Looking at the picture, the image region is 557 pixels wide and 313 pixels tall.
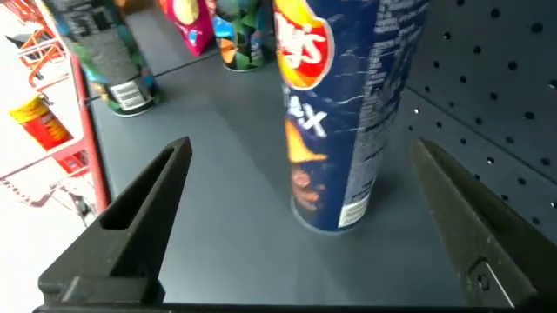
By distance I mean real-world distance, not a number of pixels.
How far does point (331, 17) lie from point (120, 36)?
271 millimetres

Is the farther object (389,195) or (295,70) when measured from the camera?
(389,195)

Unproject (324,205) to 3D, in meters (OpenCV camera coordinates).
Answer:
(0.031, 0.033, 0.201)

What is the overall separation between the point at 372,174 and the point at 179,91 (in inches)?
10.95

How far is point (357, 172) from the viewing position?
0.555ft

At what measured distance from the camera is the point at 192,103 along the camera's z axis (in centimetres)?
34.8

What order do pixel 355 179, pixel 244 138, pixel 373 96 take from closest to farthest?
1. pixel 373 96
2. pixel 355 179
3. pixel 244 138

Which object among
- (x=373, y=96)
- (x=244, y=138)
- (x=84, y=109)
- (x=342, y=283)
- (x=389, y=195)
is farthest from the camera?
(x=84, y=109)

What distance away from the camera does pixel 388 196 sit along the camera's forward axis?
252 millimetres

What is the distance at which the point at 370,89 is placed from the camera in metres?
0.122

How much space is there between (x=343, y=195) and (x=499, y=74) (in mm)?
135

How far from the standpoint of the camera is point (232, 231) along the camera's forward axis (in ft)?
0.781

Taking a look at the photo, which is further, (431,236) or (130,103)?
(130,103)

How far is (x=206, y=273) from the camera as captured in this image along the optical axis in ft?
0.712

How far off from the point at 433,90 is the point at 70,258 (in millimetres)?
272

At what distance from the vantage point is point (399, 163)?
0.274 m

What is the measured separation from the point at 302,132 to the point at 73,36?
9.91 inches

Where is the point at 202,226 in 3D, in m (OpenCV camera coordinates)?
(-0.065, 0.057, 0.242)

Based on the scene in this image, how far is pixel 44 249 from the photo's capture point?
121.8 centimetres

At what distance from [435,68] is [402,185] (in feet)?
0.340

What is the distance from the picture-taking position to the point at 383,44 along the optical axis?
10.5cm

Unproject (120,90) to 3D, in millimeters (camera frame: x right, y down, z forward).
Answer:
(-176, -76, 316)

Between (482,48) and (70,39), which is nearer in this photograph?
(482,48)
